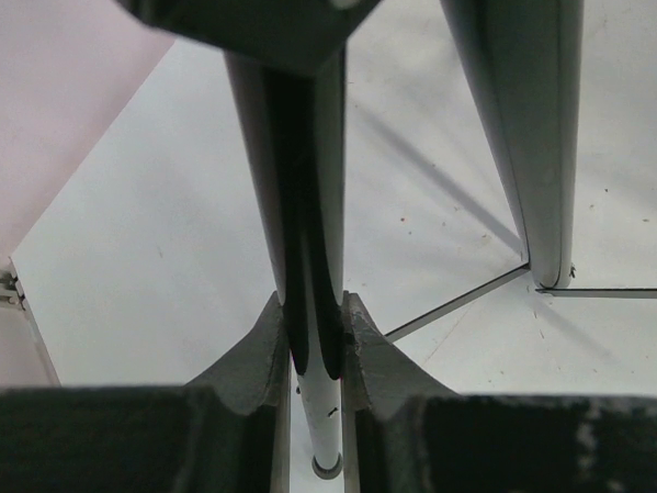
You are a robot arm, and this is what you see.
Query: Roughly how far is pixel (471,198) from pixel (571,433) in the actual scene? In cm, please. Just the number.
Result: 28.8
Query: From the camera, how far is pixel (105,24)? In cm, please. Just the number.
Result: 44.3
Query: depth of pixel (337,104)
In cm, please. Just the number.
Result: 6.6
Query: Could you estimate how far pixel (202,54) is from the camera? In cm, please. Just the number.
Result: 45.8
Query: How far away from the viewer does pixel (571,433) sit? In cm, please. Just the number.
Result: 3.2
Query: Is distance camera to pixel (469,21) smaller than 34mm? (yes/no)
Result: No.
